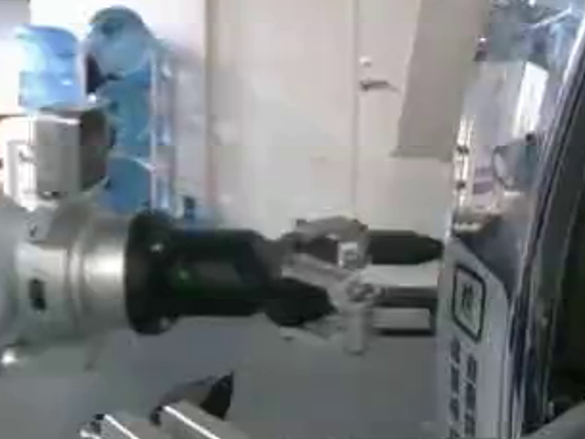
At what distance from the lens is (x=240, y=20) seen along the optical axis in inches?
126.08

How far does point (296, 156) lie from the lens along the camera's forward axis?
10.711ft

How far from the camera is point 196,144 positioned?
322.1cm

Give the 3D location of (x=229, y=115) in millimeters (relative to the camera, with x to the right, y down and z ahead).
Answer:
(-311, -519, 3258)

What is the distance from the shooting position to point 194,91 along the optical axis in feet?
10.459

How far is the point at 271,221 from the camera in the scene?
10.808ft

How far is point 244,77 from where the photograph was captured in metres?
3.236

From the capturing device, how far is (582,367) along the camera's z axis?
16.0 centimetres

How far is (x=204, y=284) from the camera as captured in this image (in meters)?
0.349

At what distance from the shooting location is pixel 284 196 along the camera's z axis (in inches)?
129.24
